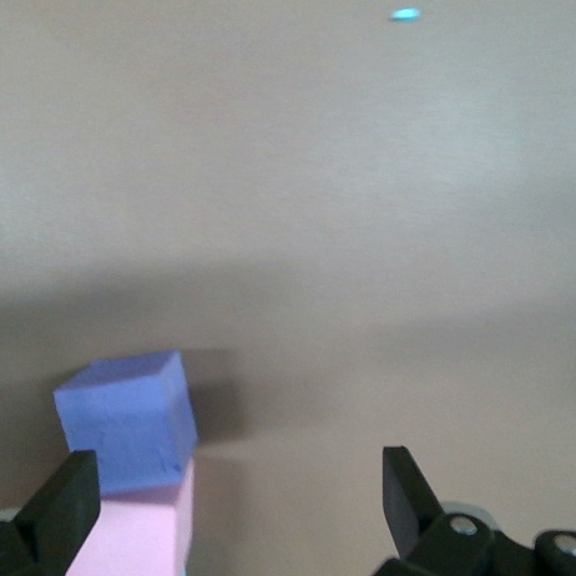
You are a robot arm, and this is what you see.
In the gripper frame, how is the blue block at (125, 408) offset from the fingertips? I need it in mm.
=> The TCP reaches the blue block at (125, 408) after a tool-frame translation of 67 mm left, 20 mm down and 92 mm forward.
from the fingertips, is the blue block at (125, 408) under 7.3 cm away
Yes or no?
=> no
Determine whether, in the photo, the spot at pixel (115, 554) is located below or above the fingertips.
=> In the photo, the spot at pixel (115, 554) is below the fingertips.
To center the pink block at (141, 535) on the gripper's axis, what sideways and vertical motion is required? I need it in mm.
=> To line the gripper up with the pink block at (141, 535) in its own frame, it should move 61 mm left and 94 mm down.
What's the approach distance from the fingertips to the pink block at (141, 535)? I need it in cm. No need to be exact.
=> Approx. 9 cm.
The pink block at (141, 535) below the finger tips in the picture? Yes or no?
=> Yes.
